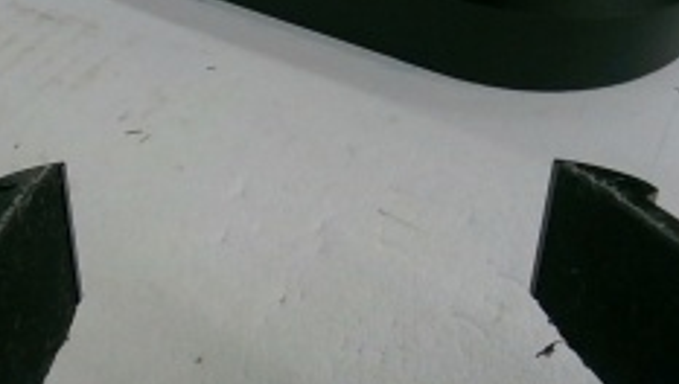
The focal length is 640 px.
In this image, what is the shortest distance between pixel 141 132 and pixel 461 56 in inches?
4.56

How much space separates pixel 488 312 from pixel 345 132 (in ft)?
0.262

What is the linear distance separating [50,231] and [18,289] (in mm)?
15

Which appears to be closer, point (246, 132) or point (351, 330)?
point (351, 330)

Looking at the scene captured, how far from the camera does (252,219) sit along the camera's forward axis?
7.44 inches

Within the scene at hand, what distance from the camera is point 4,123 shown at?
0.208 metres

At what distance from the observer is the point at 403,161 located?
21.1 centimetres

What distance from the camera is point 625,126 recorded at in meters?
0.229

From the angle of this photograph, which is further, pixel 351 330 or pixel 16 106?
pixel 16 106

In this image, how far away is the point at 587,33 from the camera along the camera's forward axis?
0.732 feet

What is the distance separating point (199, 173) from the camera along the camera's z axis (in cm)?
20.1

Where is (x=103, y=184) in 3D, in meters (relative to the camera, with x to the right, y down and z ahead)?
(-0.075, -0.003, 0.194)

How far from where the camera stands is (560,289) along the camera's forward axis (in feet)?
0.357

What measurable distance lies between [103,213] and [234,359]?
0.066 metres

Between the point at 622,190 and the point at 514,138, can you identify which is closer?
the point at 622,190

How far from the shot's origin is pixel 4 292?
7.9 cm

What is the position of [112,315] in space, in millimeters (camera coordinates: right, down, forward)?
(-60, 33, 160)

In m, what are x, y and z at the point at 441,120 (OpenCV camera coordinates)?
(0.034, -0.024, 0.226)

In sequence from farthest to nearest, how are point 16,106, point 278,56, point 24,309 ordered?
point 278,56 → point 16,106 → point 24,309

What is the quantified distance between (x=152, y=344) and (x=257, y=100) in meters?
0.104

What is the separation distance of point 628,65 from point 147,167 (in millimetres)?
169

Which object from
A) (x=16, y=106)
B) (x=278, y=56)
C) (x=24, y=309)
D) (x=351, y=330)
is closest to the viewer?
(x=24, y=309)

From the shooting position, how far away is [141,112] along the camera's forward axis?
0.220 m
